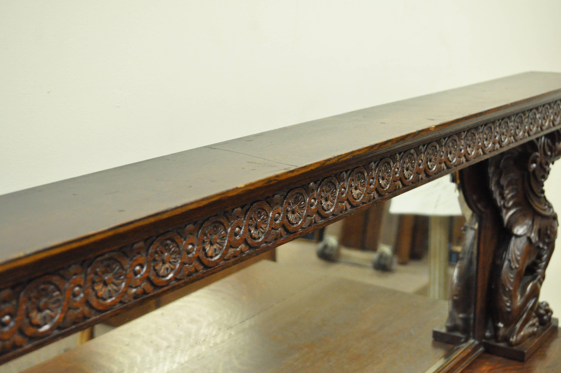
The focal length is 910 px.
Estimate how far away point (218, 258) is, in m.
0.840
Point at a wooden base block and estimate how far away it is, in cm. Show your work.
Pixel: (524, 346)
Endpoints: (485, 351), (556, 329)
Size in the image = sqrt((556 - 485)^2 + (351 - 329)^2) = 74 px
Physical size: about 11.0 cm
Depth = focal length * physical size / size in the image = 910 * 11.0 / 74 = 135.3 cm
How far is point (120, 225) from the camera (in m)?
0.770
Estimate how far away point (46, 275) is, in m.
0.753
